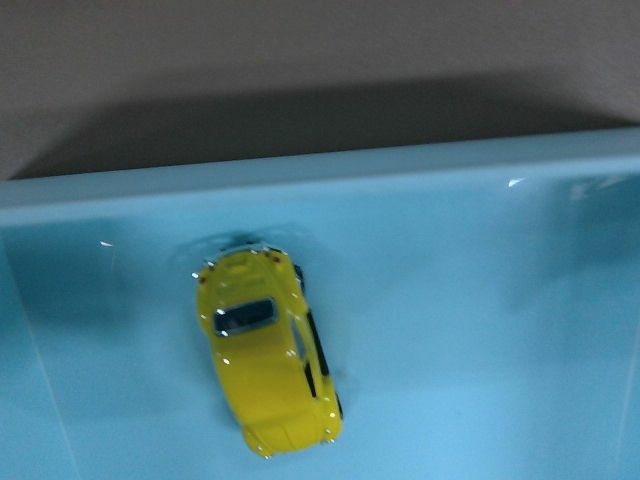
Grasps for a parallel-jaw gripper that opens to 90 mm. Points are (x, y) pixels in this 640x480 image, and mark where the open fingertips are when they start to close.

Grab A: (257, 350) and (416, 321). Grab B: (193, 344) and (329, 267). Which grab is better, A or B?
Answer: B

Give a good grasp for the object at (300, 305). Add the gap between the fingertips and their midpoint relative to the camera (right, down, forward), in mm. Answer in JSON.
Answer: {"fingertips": [[208, 354], [337, 321]], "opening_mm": 62, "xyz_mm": [-22, 46, 210]}

